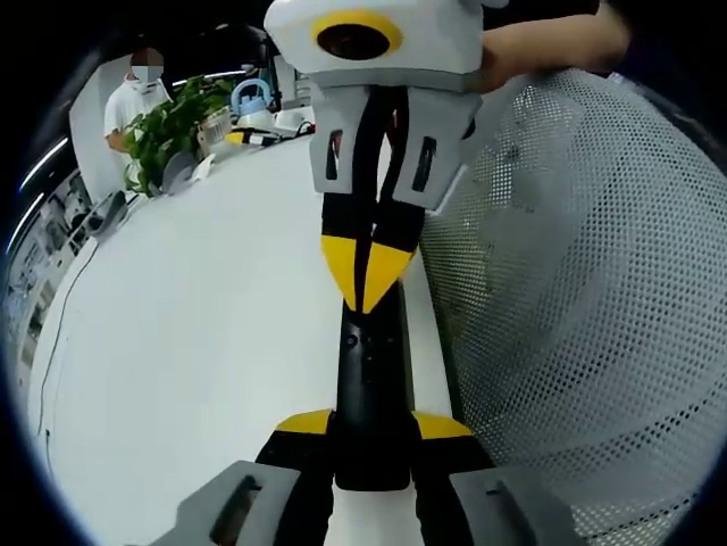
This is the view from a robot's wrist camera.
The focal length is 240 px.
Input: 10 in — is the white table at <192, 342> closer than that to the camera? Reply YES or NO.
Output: YES
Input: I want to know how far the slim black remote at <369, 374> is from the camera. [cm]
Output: about 12.1 cm
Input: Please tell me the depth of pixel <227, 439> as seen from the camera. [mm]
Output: about 108 mm
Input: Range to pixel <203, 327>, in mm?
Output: about 159 mm
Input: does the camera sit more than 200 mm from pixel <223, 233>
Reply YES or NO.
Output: YES
